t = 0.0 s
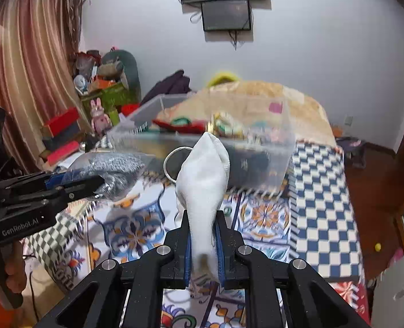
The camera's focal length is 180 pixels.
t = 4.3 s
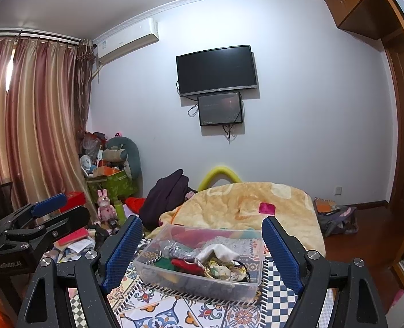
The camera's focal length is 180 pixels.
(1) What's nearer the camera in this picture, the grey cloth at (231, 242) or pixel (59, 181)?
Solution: The grey cloth at (231, 242).
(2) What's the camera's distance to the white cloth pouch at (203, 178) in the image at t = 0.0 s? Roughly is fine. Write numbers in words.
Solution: Five inches.
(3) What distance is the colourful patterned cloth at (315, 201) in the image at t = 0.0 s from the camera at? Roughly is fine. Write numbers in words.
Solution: Eight inches.
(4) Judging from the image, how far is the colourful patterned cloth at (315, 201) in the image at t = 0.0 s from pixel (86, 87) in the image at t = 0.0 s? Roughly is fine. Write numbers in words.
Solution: Seventy-nine inches.
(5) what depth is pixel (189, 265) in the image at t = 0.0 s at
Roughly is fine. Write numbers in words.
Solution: Three inches.
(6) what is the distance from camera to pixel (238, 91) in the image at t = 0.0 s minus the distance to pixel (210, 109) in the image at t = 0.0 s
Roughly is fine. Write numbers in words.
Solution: Eighteen inches.
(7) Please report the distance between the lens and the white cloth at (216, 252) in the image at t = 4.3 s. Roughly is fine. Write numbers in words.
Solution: Twelve inches.
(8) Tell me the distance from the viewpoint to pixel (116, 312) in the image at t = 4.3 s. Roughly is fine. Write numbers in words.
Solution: Nine inches.
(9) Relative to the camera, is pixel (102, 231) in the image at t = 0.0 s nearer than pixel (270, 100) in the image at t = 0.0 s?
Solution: Yes.
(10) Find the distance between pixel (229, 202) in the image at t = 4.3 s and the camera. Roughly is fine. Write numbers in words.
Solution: Thirty-six inches.
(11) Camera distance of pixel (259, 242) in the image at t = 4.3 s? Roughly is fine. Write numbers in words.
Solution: Fifteen inches.
